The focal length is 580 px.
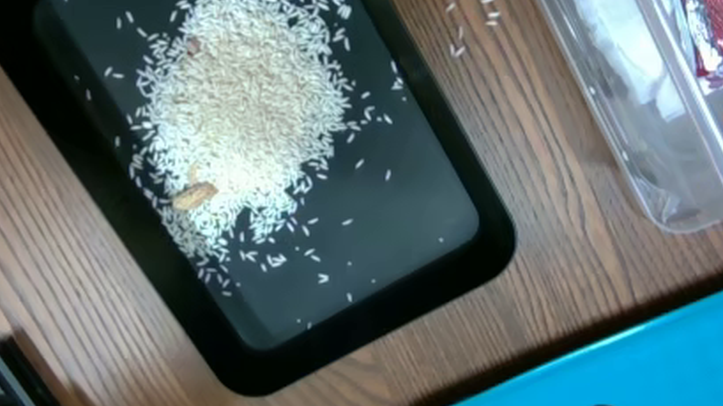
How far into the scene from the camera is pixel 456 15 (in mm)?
324

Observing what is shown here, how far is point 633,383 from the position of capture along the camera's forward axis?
1.222ft

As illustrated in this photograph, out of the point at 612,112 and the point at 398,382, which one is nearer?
the point at 612,112

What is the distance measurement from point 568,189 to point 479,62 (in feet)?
0.297

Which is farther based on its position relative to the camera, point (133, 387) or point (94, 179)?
point (133, 387)

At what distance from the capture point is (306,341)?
0.359m

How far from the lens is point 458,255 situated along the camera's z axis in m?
0.352

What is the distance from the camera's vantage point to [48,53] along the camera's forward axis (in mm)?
316

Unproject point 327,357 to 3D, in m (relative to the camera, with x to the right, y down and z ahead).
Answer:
(-0.022, 0.098, 0.359)

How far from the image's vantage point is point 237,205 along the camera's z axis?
33.8cm

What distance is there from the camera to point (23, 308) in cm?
34.8

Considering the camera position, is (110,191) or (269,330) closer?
(110,191)

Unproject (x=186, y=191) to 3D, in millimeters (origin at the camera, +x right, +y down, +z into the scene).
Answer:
(-105, -7, 335)

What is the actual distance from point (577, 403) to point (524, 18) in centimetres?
23.8

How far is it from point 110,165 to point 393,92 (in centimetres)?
17.1

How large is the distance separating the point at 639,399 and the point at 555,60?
218mm

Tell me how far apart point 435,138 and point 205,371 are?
0.207m

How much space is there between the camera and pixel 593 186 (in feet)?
1.141

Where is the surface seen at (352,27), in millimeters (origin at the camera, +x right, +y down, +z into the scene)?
(-6, -96, 321)

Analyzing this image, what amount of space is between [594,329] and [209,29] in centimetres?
29.2

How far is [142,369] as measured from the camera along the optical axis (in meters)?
0.360
